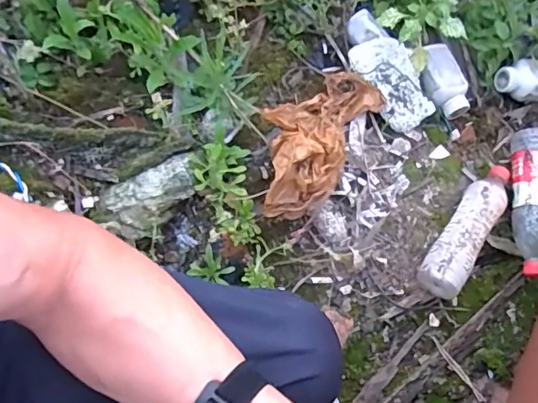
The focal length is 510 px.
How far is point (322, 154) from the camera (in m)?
0.70
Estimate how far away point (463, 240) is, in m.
0.74
